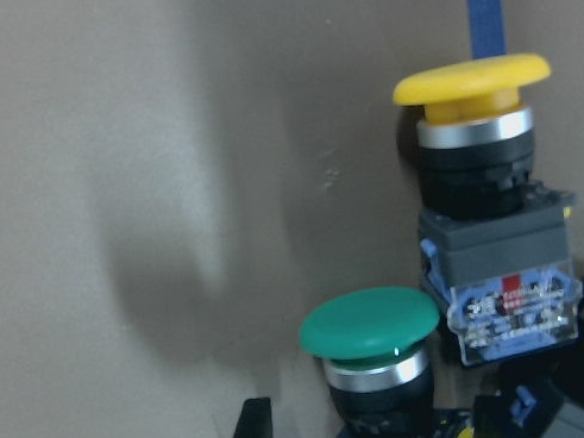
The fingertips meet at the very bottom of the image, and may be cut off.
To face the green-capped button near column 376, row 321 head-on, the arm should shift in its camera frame up.
